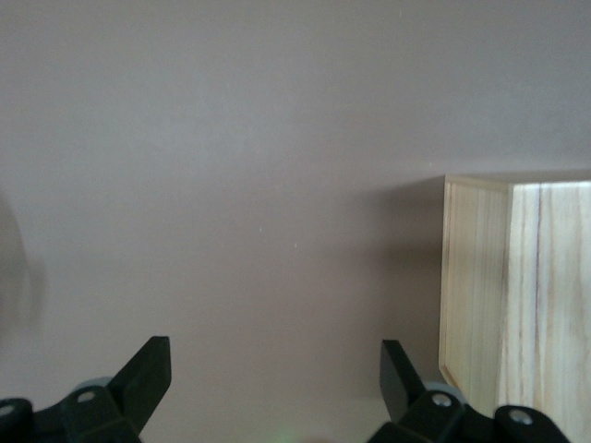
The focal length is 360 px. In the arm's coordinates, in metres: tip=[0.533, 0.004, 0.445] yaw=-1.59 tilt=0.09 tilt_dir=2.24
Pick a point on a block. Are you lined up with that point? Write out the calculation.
Block: at (515, 334)
Spot straight below the gripper: (310, 224)
Error right in the image ~ 0.240 m
Error up in the image ~ -0.098 m
Image right, in the arm's axes = (cos(yaw), sin(yaw)) = (cos(-1.59), sin(-1.59)) = (-0.019, -1.000)
Image up, in the arm's axes = (-sin(yaw), cos(yaw)) = (1.000, -0.019)
Move = error right * image right + error up * image up = 0.240 * (-0.019, -1.000) + (-0.098) * (1.000, -0.019) = (-0.103, -0.238) m
New position = tip + move = (0.533, 0.004) + (-0.103, -0.238) = (0.430, -0.234) m
Distance to move = sqrt((-0.103)**2 + (-0.238)**2) = 0.259 m
Lined up (within 0.02 m)? 0.259 >= 0.02, so no
